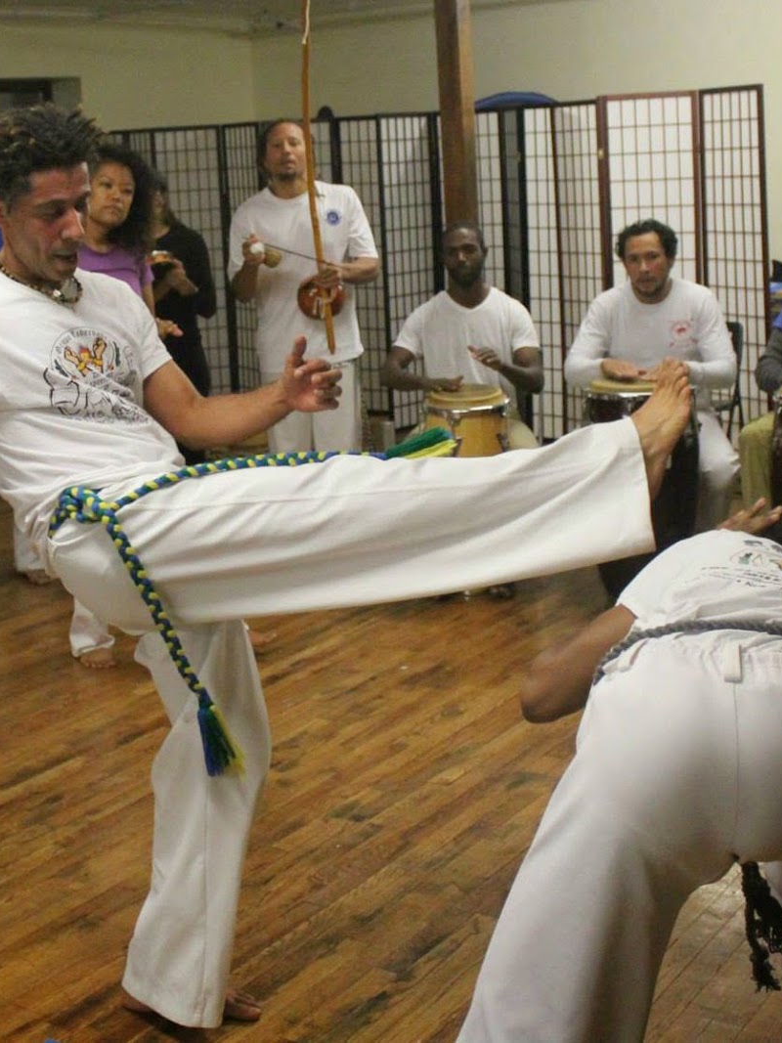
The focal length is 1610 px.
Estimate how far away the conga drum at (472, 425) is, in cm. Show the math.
Opposite edges: (425, 421), (508, 421)
True size ≈ 28.9 cm
Apparent size = 508 − 425 = 83 px
Depth = focal length × true size / apparent size = 1610 × 28.9 / 83 = 560.6 cm
